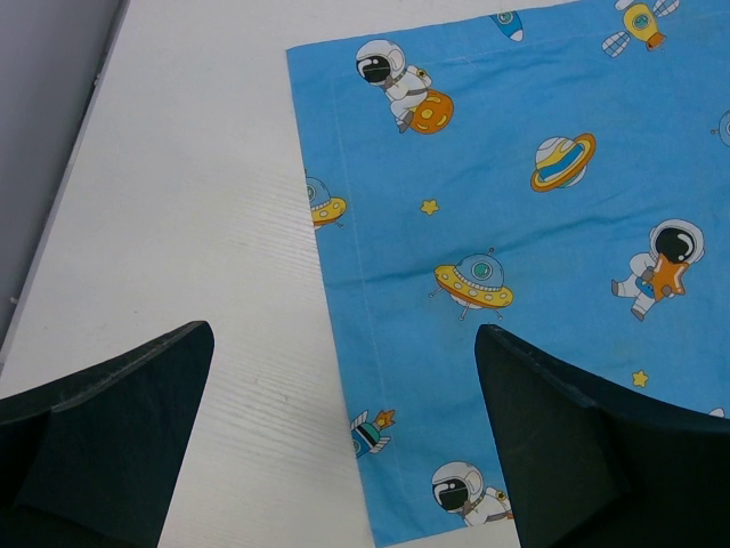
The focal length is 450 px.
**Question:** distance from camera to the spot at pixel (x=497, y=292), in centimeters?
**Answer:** 31.4 cm.

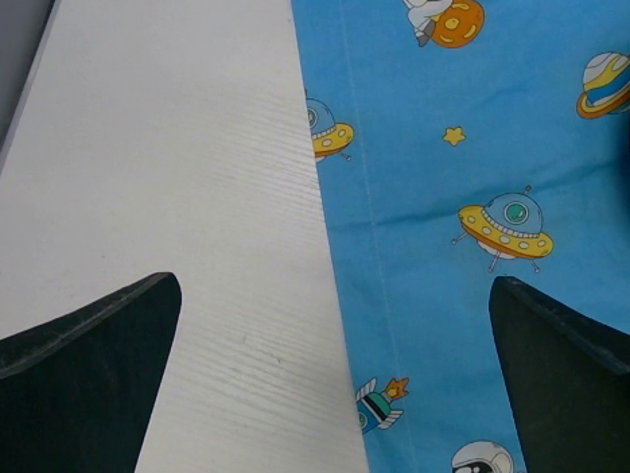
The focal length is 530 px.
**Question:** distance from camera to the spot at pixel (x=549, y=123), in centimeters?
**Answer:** 30.1 cm.

